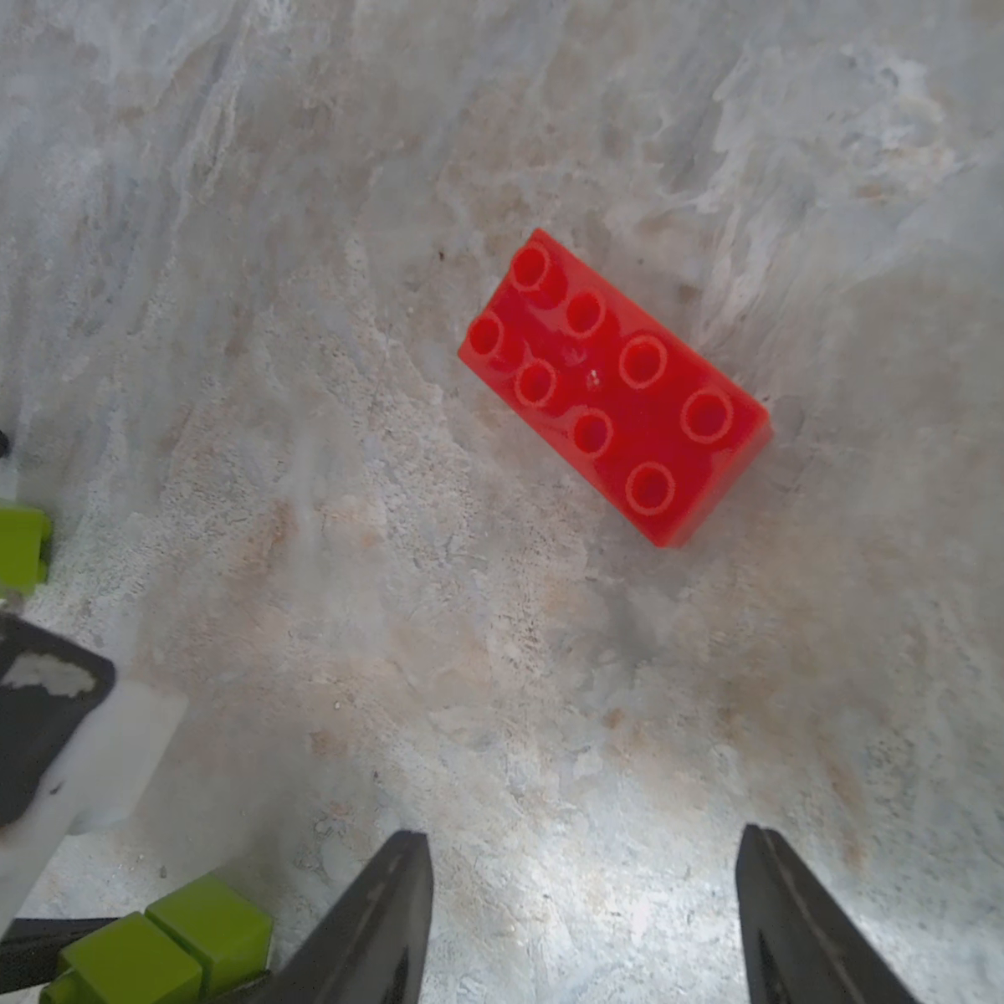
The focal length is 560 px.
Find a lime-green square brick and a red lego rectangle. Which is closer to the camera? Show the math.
Lime-green square brick: at (217, 925), depth ~ 16.9 cm
Red lego rectangle: at (635, 409), depth ~ 11.3 cm
Comparison: 11.3 < 16.9
Closer to the camera: red lego rectangle
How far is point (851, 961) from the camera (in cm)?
6.4
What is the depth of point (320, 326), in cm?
16.9
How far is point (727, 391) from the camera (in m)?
0.107
